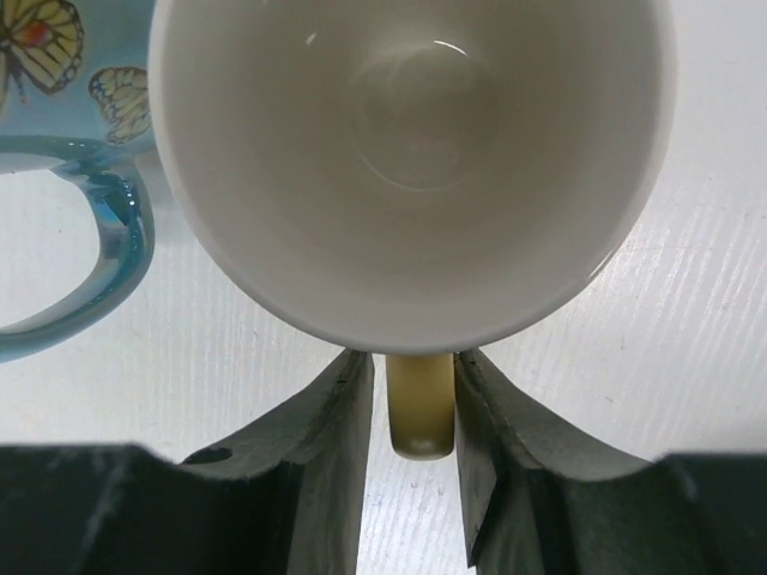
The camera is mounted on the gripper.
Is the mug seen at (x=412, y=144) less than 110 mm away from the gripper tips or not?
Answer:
yes
